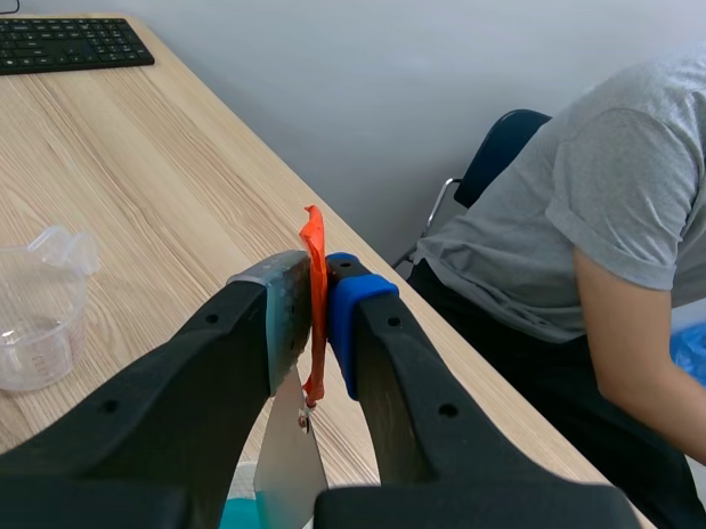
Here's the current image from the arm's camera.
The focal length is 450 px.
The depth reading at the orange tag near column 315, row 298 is 12.0 centimetres.
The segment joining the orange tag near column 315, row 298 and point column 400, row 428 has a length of 5.6 centimetres.
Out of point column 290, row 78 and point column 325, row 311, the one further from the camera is point column 290, row 78.
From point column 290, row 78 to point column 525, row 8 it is 44.1 centimetres.
